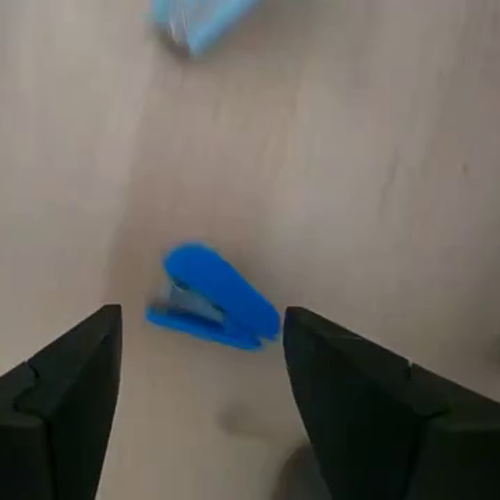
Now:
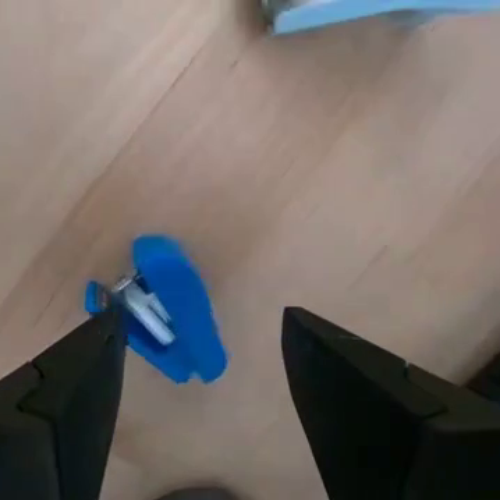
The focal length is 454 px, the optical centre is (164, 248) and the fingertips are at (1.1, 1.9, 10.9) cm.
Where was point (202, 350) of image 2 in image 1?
[255, 318]
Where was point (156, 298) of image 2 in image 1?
[197, 291]
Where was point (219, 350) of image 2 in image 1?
[273, 314]
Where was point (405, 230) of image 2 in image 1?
[402, 146]
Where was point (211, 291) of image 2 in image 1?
[244, 272]
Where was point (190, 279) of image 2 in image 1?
[222, 268]
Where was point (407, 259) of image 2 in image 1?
[419, 170]
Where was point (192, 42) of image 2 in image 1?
[141, 90]
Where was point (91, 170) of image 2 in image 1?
[114, 217]
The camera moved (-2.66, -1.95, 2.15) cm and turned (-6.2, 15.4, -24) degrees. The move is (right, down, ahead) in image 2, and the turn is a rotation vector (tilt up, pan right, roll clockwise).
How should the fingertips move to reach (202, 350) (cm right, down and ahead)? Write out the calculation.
In image 1: (255, 318)
Lens distortion: small
With the camera's turn undone = (255, 318) rotated by (6.2, -15.4, 24) degrees = (109, 274)
Shift in x = 109 - 202 = -93 px
Pixels from centre = 109 - 164 = -55 px
Depth = (focal length × move right - pixels from centre × move ahead) / shift = (454 × (-2.66) - (-55) × 2.15) / (-93) = (-1207.64 - (-118.25)) / (-93) = -1089.39 / (-93) = 11.7 cm
Right of the camera = (x - centre x) × depth / focal length = (202 - 164) × 11.7 / 454 = 1.0 cm
Down from the camera = (y - centre y) × depth / focal length = (350 - 248) × 11.7 / 454 = 2.6 cm
Offset = (right, down, depth) - fingertips = (1.0, 2.6, 11.7) - (1.1, 1.9, 10.9) = (-0.1, 0.7, 0.8) cm
Between the fingers? maybe
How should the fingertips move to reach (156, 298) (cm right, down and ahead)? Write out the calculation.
In image 1: (197, 291)
Lens distortion: small
With the camera's turn undone = (197, 291) rotated by (6.2, -15.4, 24) degrees = (67, 227)
Shift in x = 67 - 156 = -89 px
Pixels from centre = 67 - 164 = -97 px
Depth = (focal length × move right - pixels from centre × move ahead) / shift = (454 × (-2.66) - (-97) × 2.15) / (-89) = (-1207.64 - (-208.55)) / (-89) = -999.09 / (-89) = 11.2 cm
Right of the camera = (x - centre x) × depth / focal length = (156 - 164) × 11.2 / 454 = -0.2 cm
Down from the camera = (y - centre y) × depth / focal length = (298 - 248) × 11.2 / 454 = 1.2 cm
Offset = (right, down, depth) - fingertips = (-0.2, 1.2, 11.2) - (1.1, 1.9, 10.9) = (-1.3, -0.7, 0.3) cm
Between the fingers? yes
